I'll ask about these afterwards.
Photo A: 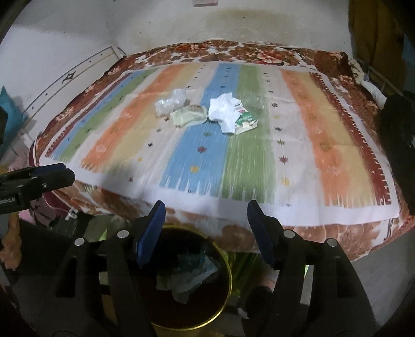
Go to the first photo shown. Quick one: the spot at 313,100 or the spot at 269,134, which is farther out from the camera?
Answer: the spot at 313,100
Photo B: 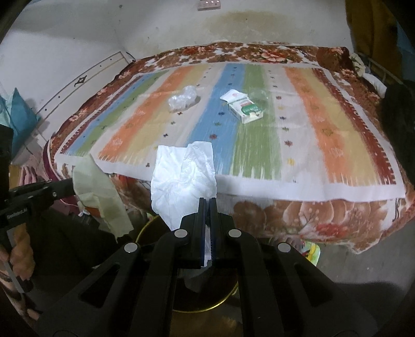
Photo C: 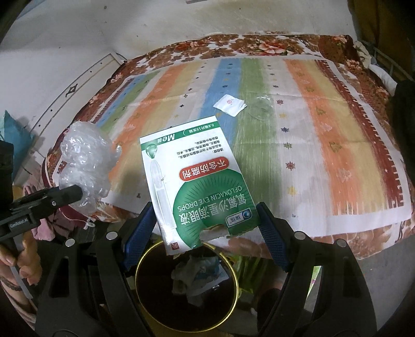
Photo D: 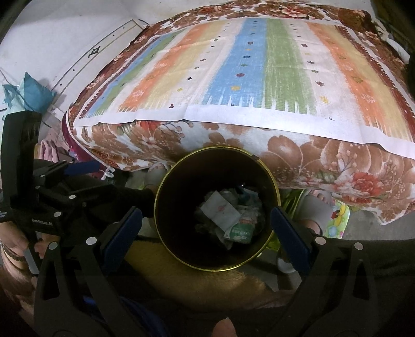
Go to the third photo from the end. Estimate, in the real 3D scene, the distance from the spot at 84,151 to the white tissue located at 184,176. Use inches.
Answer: around 22.7 inches
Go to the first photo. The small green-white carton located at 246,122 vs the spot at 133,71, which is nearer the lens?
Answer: the small green-white carton located at 246,122
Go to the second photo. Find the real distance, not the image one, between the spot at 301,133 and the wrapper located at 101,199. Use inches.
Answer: around 17.6 inches
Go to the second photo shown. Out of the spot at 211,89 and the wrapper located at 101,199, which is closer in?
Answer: the wrapper located at 101,199
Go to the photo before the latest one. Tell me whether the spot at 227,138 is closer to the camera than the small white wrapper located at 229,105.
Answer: yep
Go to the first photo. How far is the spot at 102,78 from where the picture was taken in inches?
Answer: around 37.3 inches
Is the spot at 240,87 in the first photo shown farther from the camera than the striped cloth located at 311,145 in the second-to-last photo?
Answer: yep
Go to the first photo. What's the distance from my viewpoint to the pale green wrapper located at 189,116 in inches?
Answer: around 16.8 inches
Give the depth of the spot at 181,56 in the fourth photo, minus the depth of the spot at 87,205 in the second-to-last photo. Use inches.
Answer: 14.2 inches
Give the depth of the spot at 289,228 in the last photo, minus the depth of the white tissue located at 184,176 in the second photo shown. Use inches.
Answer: -2.4 inches
